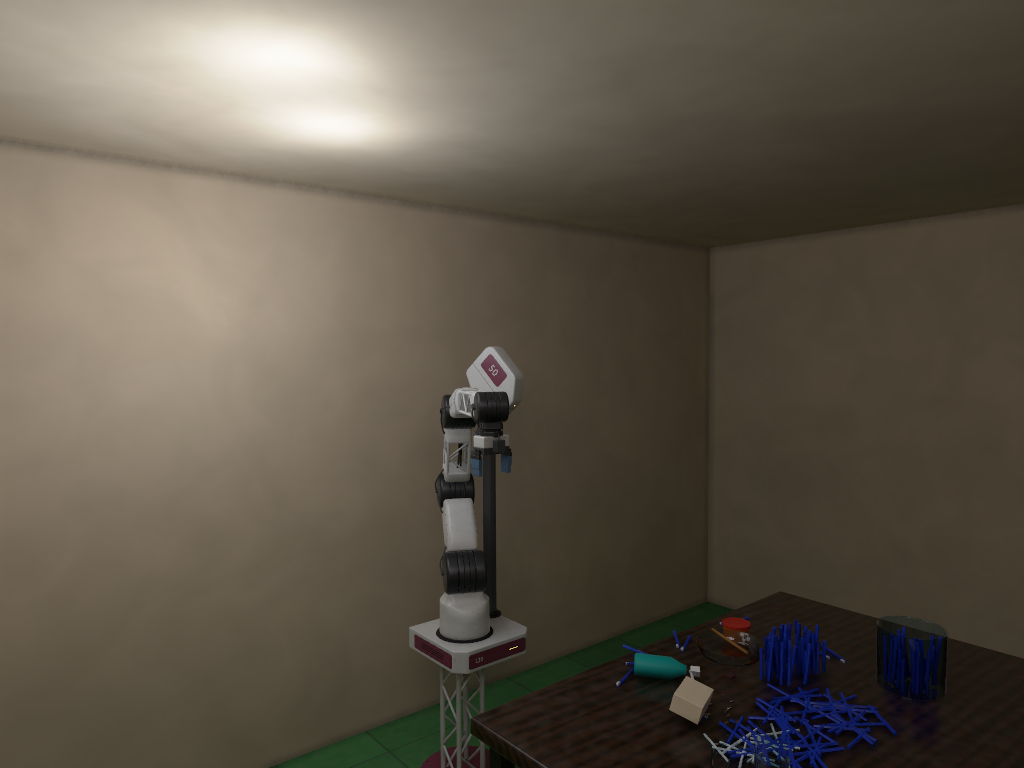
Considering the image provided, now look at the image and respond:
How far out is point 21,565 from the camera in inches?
94.23

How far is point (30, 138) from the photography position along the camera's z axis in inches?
91.21

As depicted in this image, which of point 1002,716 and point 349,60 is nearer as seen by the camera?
point 349,60

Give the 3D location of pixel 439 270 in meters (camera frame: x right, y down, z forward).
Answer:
(-0.353, -0.553, 3.428)

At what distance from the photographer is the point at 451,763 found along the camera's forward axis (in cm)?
263.4

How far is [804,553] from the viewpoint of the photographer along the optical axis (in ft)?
14.28

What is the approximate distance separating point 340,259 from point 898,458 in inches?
124.48

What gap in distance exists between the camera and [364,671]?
3.23 meters

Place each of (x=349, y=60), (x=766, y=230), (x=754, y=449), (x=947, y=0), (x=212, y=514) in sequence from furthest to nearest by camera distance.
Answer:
(x=754, y=449), (x=766, y=230), (x=212, y=514), (x=349, y=60), (x=947, y=0)

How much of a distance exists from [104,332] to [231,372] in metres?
0.47

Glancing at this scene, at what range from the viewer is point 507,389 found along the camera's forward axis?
2678 millimetres

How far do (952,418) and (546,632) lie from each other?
8.053 feet

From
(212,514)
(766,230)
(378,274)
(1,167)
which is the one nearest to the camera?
(1,167)

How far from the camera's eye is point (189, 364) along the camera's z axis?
8.908ft

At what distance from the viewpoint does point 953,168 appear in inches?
108.65

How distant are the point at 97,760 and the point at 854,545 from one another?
385.9 cm

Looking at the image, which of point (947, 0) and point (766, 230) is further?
point (766, 230)

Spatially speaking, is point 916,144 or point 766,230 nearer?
point 916,144

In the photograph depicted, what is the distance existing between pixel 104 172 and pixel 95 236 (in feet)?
0.76

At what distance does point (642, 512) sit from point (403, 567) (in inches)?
68.22

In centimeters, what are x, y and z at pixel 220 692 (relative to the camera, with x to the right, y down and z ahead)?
(-117.0, 123.8, 282.5)

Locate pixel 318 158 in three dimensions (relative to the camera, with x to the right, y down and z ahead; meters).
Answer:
(-0.707, -0.824, 2.571)

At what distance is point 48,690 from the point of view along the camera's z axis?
2.45m
